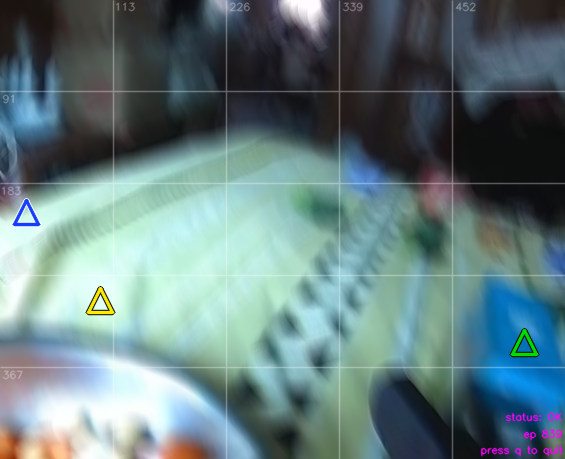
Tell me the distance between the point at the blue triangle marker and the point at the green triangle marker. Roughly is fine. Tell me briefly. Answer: Approximately 627 mm.
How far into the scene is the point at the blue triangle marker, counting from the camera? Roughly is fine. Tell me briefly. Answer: 566 mm.
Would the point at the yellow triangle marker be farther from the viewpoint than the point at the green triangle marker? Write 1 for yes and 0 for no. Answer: 1
